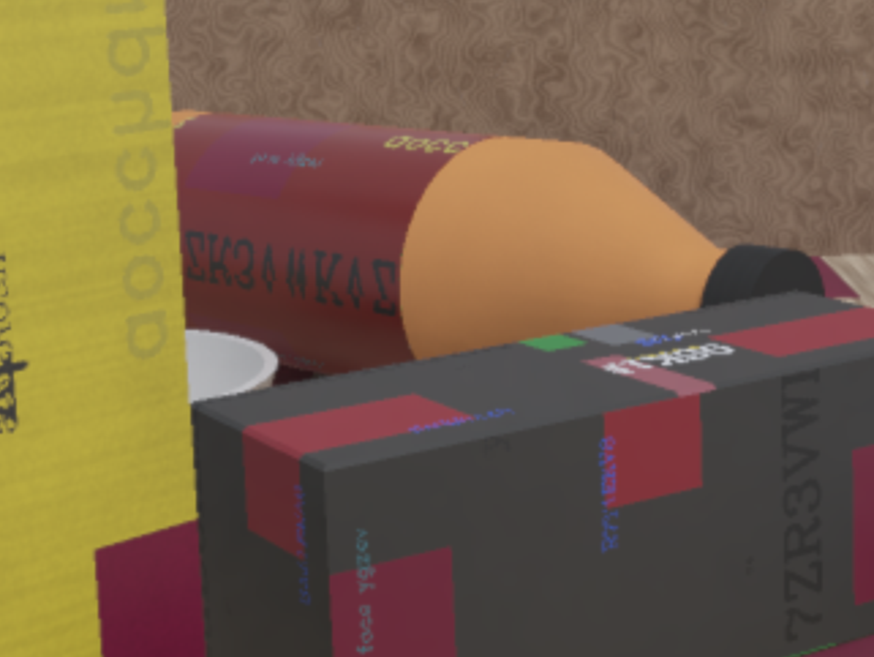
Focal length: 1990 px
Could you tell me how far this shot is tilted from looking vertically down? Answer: 77°
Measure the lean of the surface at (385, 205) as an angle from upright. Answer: 36°
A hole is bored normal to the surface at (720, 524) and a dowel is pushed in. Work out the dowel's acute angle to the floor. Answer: 0°
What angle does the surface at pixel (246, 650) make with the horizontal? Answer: 90°
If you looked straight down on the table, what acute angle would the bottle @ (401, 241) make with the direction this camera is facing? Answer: 44°
